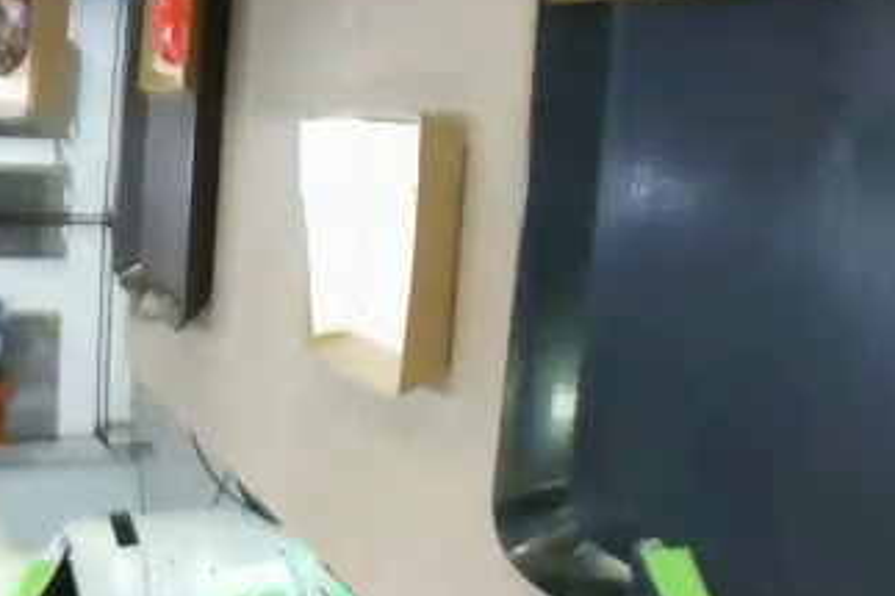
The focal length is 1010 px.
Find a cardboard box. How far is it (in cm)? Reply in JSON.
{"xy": [380, 195], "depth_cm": 54.6}
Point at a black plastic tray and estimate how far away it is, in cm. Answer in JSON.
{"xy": [863, 292], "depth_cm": 28.1}
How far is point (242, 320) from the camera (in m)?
0.784
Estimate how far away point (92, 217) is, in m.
4.151
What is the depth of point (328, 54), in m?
0.640
